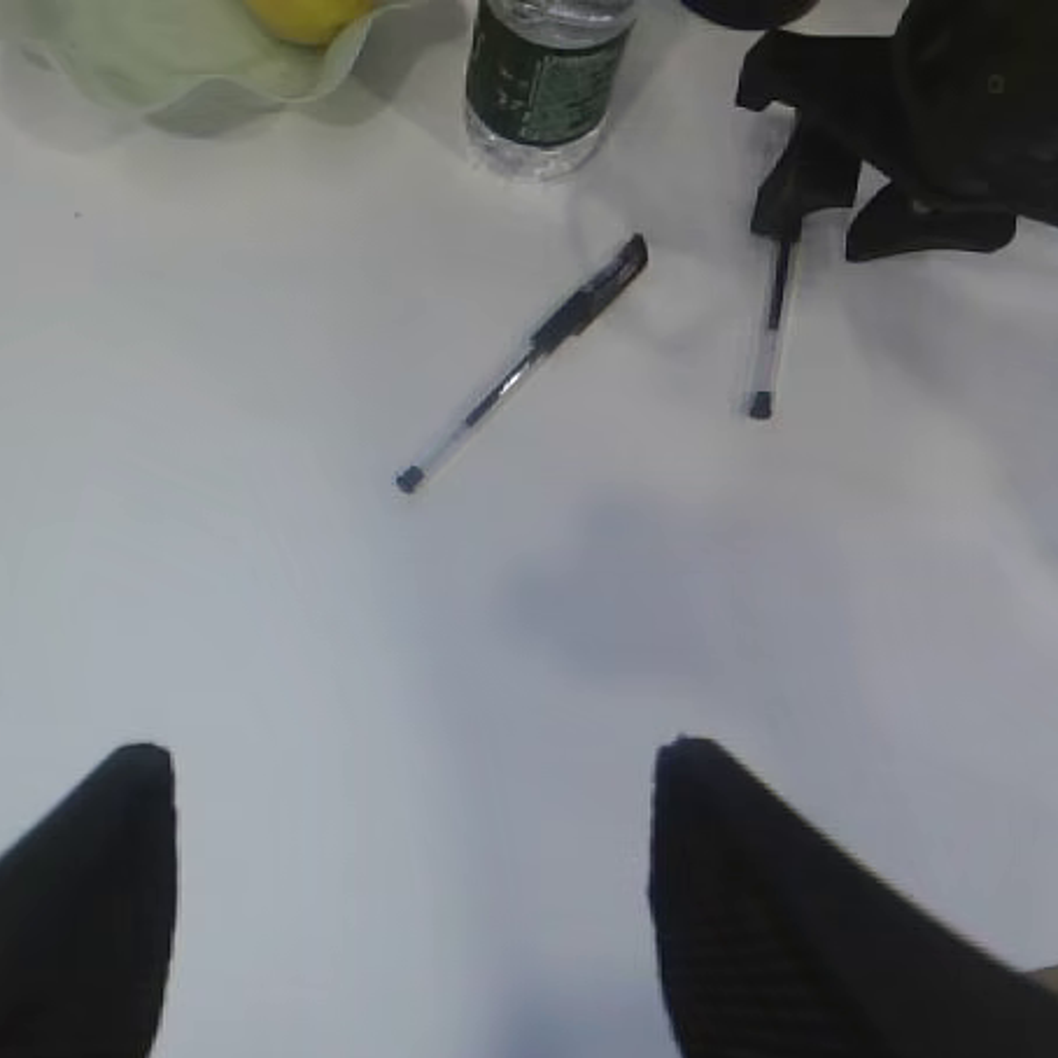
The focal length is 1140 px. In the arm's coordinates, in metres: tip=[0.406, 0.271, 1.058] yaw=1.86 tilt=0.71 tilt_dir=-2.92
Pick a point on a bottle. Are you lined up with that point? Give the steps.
Bottle: pixel (544, 57)
Going straight down, the gripper lands at: (350, 891)
Gap right in the image ≈ 0.061 m
Gap up in the image ≈ 0.290 m
Image right, in the arm's axes = (cos(yaw), sin(yaw)) = (cos(1.86), sin(1.86)) = (-0.285, 0.958)
Image up, in the arm's axes = (-sin(yaw), cos(yaw)) = (-0.958, -0.285)
Move = gap right * image right + gap up * image up = 0.061 * (-0.285, 0.958) + 0.290 * (-0.958, -0.285) = (-0.295, -0.024) m
Target = tip + move = (0.406, 0.271) + (-0.295, -0.024) = (0.111, 0.247) m
Length of the move = sqrt((-0.295)^2 + (-0.024)^2) = 0.296 m
Lined up (within 0.02 m)? 0.296 >= 0.02, so no
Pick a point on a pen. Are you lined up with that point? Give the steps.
Pen: pixel (590, 301)
Going straight down, the gripper lands at: (350, 891)
Gap right in the image ≈ 0.091 m
Gap up in the image ≈ 0.230 m
Image right, in the arm's axes = (cos(yaw), sin(yaw)) = (cos(1.86), sin(1.86)) = (-0.285, 0.958)
Image up, in the arm's axes = (-sin(yaw), cos(yaw)) = (-0.958, -0.285)
Move = gap right * image right + gap up * image up = 0.091 * (-0.285, 0.958) + 0.230 * (-0.958, -0.285) = (-0.246, 0.022) m
Target = tip + move = (0.406, 0.271) + (-0.246, 0.022) = (0.160, 0.293) m
Length of the move = sqrt((-0.246)^2 + 0.022^2) = 0.247 m
Lined up (within 0.02 m)? 0.247 >= 0.02, so no
